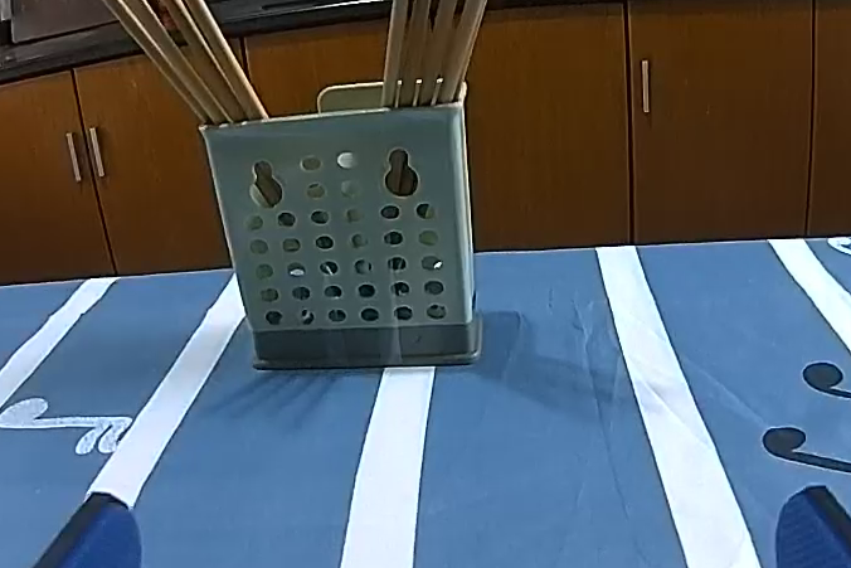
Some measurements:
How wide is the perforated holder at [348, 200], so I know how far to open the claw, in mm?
130 millimetres or so.
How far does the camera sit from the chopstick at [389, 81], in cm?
Roughly 35.3 centimetres.
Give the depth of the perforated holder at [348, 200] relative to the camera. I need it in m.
It's 0.385 metres away.
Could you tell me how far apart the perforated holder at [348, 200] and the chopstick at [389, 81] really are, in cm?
Somewhere around 6.6 centimetres.
